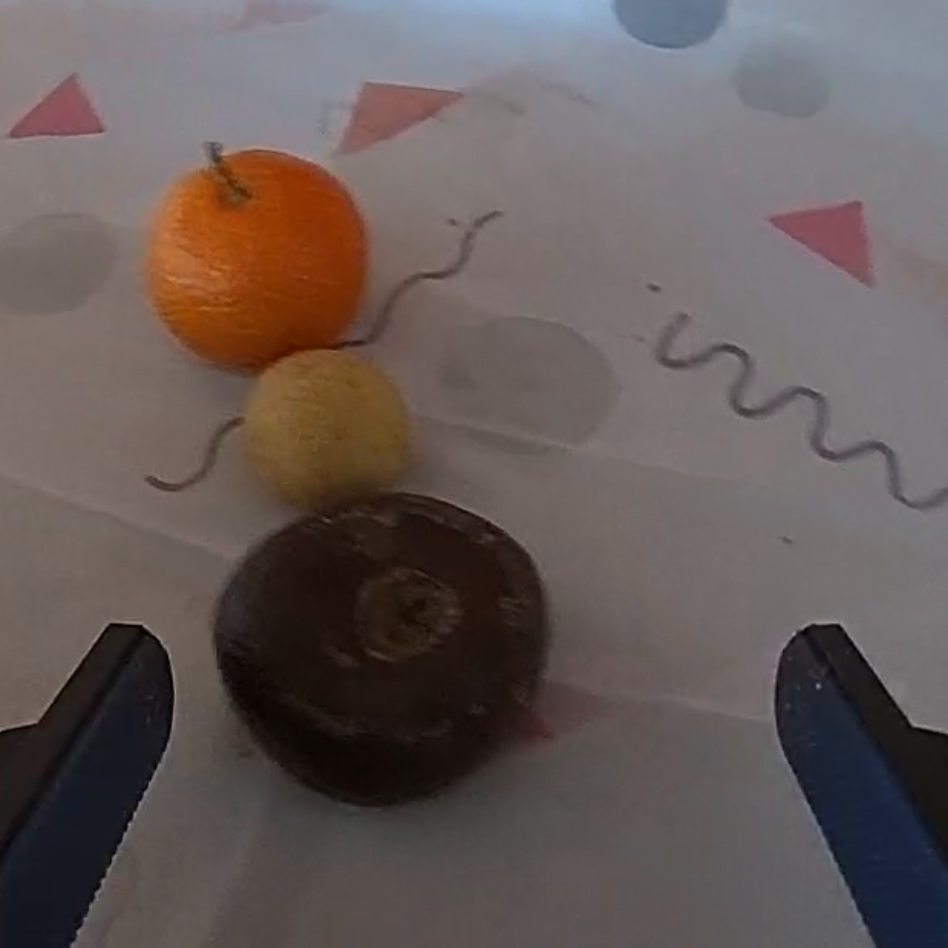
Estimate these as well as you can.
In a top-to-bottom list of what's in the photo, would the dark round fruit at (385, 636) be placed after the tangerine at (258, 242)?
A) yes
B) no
A) yes

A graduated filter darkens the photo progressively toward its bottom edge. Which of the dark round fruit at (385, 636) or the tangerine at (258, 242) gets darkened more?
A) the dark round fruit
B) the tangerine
A) the dark round fruit

